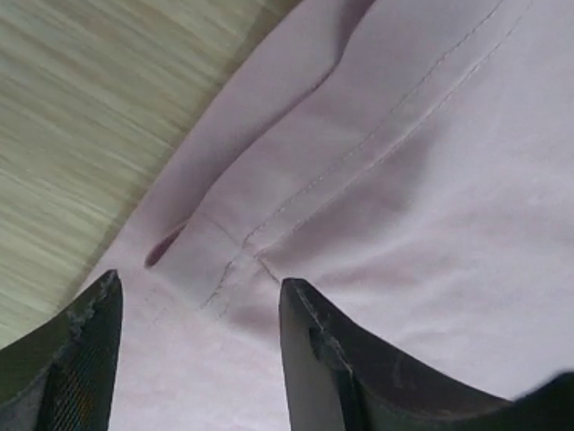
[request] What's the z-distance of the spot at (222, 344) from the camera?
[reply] Approx. 19.8 cm
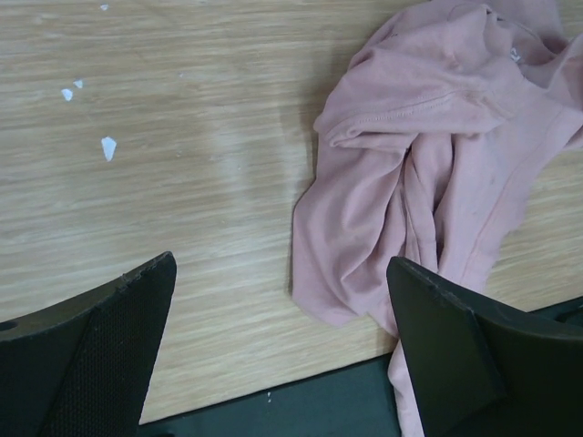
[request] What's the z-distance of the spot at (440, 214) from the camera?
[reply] Approx. 27.3 cm
